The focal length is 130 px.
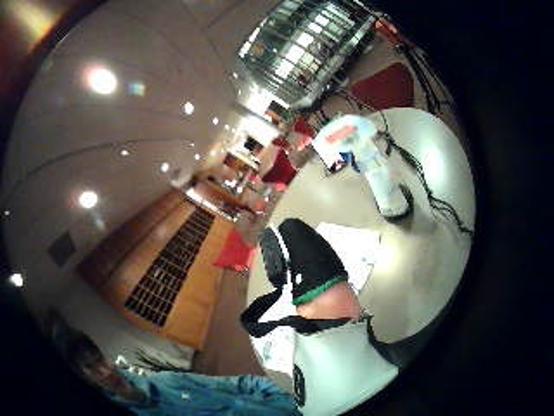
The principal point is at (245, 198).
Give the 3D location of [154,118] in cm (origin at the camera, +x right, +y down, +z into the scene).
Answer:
(-178.9, -158.3, 205.0)

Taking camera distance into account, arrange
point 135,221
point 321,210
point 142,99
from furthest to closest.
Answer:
point 135,221 → point 142,99 → point 321,210

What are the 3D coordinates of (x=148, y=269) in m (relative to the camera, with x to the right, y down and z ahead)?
(-2.148, 1.559, 2.292)

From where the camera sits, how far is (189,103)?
267.5cm

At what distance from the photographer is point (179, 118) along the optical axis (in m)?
2.713

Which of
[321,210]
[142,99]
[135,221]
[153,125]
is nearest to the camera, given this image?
[321,210]

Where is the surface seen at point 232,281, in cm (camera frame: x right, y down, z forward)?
(-27.5, 177.1, 256.3)

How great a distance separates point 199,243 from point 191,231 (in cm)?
48.3

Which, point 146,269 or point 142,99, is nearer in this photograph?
point 142,99

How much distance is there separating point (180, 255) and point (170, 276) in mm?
639

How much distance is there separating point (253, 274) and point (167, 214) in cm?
397.5

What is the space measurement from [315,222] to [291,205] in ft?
0.766

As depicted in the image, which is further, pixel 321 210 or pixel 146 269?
pixel 146 269

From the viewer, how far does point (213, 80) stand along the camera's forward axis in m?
2.817

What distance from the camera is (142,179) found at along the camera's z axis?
271.3 cm

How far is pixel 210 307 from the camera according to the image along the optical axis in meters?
2.371

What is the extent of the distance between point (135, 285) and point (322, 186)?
341.1cm

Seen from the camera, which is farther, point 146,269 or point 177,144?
point 177,144

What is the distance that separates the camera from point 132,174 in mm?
2278

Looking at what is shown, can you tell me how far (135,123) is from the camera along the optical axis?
1.691m

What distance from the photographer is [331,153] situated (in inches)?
17.46

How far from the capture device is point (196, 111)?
3148 mm

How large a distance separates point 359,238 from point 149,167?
145.11 inches
